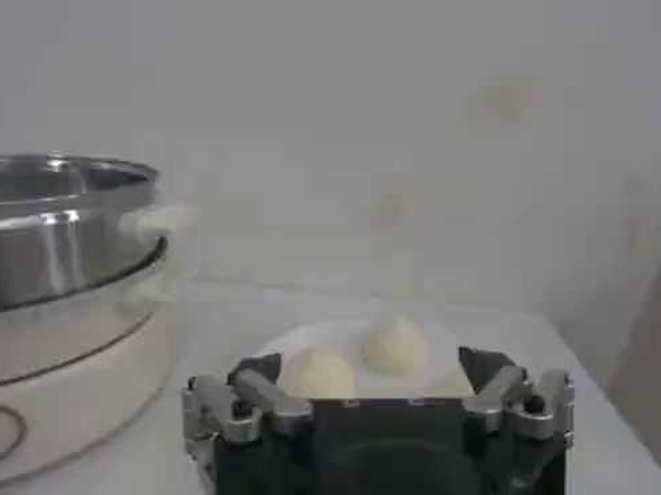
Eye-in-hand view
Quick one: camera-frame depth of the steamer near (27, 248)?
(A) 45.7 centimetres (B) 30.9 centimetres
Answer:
(B)
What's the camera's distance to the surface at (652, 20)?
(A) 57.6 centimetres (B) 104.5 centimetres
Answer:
(A)
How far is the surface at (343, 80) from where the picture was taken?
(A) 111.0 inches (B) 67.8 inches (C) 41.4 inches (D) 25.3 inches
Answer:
(D)
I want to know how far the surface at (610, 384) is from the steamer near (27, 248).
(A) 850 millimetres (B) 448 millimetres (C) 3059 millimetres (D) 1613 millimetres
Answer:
(A)
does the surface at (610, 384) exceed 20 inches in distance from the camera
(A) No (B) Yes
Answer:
(B)
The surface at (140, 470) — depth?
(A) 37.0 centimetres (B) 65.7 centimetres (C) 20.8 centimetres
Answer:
(A)
